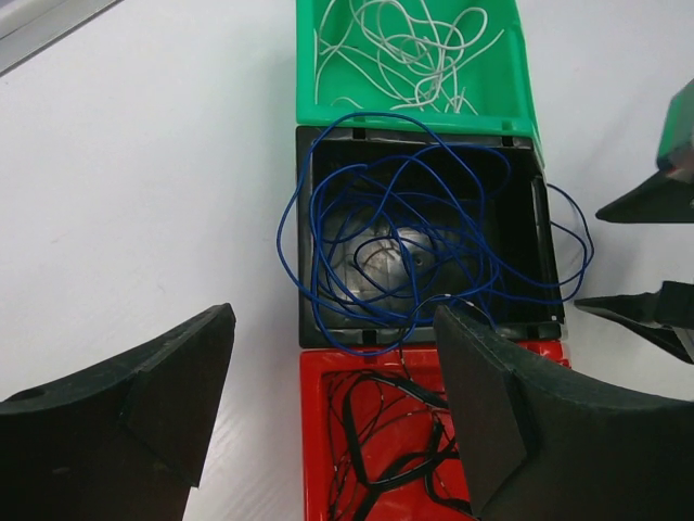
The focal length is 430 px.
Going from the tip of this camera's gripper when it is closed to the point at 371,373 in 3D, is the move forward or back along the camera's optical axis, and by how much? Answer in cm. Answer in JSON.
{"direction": "forward", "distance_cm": 7.6}

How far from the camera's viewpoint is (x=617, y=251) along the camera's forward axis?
0.340 m

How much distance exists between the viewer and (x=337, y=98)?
0.321 meters

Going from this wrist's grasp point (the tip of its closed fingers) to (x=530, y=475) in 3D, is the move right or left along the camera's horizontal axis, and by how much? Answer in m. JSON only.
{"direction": "right", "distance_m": 0.037}

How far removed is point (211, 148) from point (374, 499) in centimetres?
26.0

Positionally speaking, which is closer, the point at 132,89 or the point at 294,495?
the point at 294,495

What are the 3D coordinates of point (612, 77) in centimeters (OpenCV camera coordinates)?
(23.5, -16.9, 37.6)

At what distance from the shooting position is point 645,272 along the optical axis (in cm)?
34.0

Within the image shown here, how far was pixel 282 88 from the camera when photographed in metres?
0.323

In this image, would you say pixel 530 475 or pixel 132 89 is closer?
pixel 530 475

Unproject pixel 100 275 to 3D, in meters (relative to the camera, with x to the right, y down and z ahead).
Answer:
(-0.163, 0.006, 0.274)

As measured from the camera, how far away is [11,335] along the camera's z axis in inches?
10.20

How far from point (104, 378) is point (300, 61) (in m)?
0.215

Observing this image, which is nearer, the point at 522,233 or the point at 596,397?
the point at 596,397

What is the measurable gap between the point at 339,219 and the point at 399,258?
51 millimetres

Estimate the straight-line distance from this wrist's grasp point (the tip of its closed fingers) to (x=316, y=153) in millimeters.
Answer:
120

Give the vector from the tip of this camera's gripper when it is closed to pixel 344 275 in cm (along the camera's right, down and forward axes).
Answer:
(0.2, -1.0, 14.8)

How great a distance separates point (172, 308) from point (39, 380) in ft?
0.286

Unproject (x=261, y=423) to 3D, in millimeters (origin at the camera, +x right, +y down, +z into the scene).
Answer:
(-57, 101, 271)

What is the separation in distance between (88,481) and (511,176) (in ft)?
0.949

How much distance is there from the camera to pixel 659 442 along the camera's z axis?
0.046 metres

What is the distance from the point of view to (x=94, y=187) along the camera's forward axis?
28.5cm

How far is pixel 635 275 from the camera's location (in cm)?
33.8

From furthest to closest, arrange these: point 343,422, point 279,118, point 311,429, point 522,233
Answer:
point 279,118 → point 522,233 → point 343,422 → point 311,429

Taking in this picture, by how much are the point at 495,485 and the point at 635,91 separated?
41.7 centimetres

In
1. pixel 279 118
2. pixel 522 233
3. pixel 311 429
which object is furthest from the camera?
pixel 279 118

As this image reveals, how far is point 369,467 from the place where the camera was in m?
0.272
